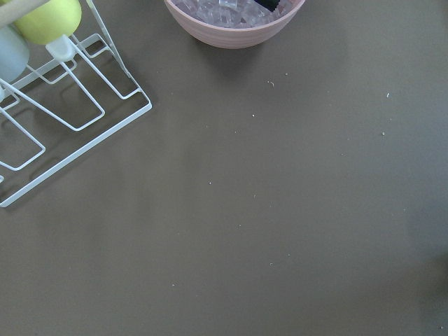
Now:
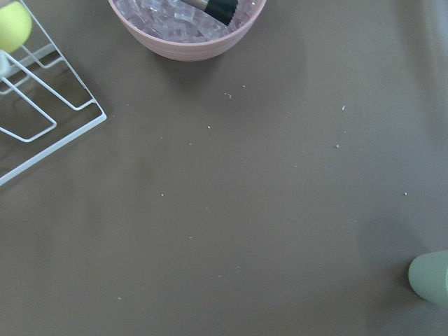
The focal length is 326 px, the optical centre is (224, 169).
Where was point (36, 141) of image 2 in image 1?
[86, 130]
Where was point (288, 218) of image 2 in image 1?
[335, 205]
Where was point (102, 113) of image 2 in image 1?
[148, 102]
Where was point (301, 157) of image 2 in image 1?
[347, 145]
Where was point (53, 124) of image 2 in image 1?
[102, 112]
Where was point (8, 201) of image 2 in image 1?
[59, 190]
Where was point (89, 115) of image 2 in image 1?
[135, 105]
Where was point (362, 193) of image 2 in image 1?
[409, 180]
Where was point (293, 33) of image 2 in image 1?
[335, 20]
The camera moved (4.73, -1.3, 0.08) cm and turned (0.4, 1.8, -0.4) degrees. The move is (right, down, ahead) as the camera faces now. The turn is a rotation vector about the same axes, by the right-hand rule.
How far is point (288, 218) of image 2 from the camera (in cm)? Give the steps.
Same point in image 1: (335, 205)
Lens distortion: small
Without the rotation = (335, 205) rotated by (-0.4, -1.8, 0.4) degrees = (324, 208)
Disparity in x = 324 − 288 = 36 px
Pixels from centre = 324 − 224 = 100 px
Depth = (focal length × move right − pixels from centre × move ahead) / disparity = (326 × 4.73 − 100 × 0.08) / 36 = (1541.98 − 8) / 36 = 1533.98 / 36 = 42.6 cm
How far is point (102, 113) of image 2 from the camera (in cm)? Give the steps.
Same point in image 1: (148, 102)
Lens distortion: small
Without the rotation = (148, 102) rotated by (-0.4, -1.8, 0.4) degrees = (138, 103)
Disparity in x = 138 − 102 = 36 px
Pixels from centre = 138 − 224 = -86 px
Depth = (focal length × move right − pixels from centre × move ahead) / disparity = (326 × 4.73 − (-86) × 0.08) / 36 = (1541.98 − (-6.88)) / 36 = 1548.86 / 36 = 43.0 cm
